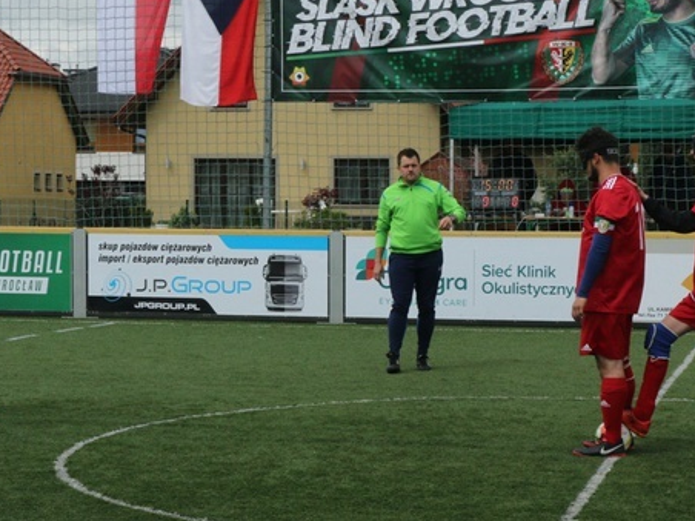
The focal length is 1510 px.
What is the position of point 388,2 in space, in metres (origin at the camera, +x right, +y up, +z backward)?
(0.50, 3.16, -18.52)

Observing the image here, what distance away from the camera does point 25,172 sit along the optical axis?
21.0 m

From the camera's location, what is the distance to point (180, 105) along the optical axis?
19279 millimetres

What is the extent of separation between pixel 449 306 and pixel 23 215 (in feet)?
19.9

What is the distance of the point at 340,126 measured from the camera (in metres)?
19.4

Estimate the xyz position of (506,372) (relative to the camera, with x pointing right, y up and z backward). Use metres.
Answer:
(1.39, -0.98, -13.23)

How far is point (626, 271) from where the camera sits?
8.60 meters

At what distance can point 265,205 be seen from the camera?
61.1 feet

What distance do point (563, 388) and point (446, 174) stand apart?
810cm

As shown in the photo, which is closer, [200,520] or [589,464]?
[200,520]

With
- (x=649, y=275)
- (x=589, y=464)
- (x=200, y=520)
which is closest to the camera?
(x=200, y=520)

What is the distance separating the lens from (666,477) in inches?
315

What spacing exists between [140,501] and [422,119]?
12387 mm

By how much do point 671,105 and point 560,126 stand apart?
1386mm

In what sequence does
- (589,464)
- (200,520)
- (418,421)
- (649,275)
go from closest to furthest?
1. (200,520)
2. (589,464)
3. (418,421)
4. (649,275)

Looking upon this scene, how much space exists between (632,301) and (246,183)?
11.0 meters

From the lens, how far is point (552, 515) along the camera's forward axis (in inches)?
275

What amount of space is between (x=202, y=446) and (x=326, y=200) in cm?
1129

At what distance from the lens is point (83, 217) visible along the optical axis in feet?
63.6

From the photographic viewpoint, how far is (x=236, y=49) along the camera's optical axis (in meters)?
18.8

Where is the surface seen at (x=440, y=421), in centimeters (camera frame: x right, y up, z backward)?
(62, -107, -1007)

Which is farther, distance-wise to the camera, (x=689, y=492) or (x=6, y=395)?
(x=6, y=395)

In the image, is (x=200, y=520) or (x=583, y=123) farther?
(x=583, y=123)
